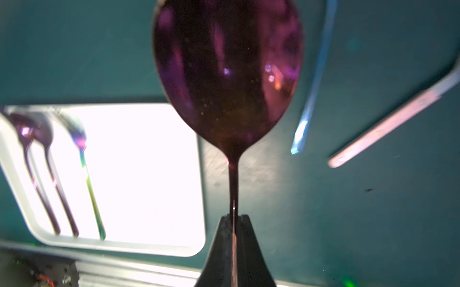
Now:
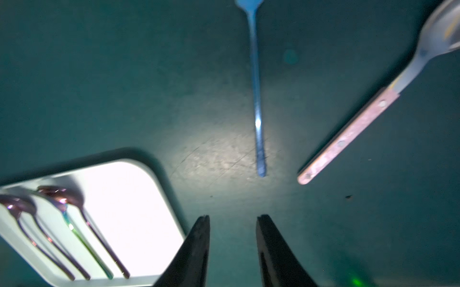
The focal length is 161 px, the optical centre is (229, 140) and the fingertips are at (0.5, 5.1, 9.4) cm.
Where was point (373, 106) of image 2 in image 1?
[414, 103]
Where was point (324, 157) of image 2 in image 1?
[359, 144]
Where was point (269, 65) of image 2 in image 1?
[330, 52]
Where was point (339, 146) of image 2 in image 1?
[375, 136]
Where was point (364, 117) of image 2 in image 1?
[404, 112]
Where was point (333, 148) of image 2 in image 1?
[370, 136]
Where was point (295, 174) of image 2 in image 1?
[326, 158]
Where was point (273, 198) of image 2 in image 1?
[298, 178]
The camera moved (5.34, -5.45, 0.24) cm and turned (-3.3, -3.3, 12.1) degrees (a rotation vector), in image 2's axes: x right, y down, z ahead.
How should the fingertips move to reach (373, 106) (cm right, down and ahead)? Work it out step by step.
In image 1: (414, 103)
Lens distortion: small
Without the rotation = (414, 103) rotated by (3.3, 3.3, -12.1) degrees = (427, 47)
Parallax in y = 47 - 106 = -59 px
Pixels from centre = 47 - 140 = -93 px
Depth = (focal length * move down - pixels from centre * move ahead) / parallax = (161 * (-5.45) - (-93) * 0.24) / (-59) = (-877.45 - (-22.32)) / (-59) = -855.13 / (-59) = 14.5 cm
Right of the camera ≈ 13.0 cm
Down from the camera ≈ -2.9 cm
From the fingertips = (right, down, depth) - fingertips = (13.0, -2.9, 14.5) - (0.5, 5.1, 9.4) = (12.5, -8.0, 5.1) cm
Is that point where the fingertips would close? no
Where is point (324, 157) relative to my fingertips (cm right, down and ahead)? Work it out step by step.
In image 1: (359, 144)
Lens distortion: small
Without the rotation = (359, 144) rotated by (3.3, 3.3, -12.1) degrees = (373, 105)
Parallax in y = 105 - 157 = -52 px
Pixels from centre = 105 - 140 = -35 px
Depth = (focal length * move down - pixels from centre * move ahead) / parallax = (161 * (-5.45) - (-35) * 0.24) / (-52) = (-877.45 - (-8.4)) / (-52) = -869.05 / (-52) = 16.7 cm
Right of the camera = (x - centre x) * depth / focal length = (324 - 229) * 16.7 / 161 = 9.9 cm
Down from the camera = (y - centre y) * depth / focal length = (157 - 140) * 16.7 / 161 = 1.8 cm
From the fingertips = (right, down, depth) - fingertips = (9.9, 1.8, 16.7) - (0.5, 5.1, 9.4) = (9.4, -3.3, 7.3) cm
Is that point where the fingertips would close? no
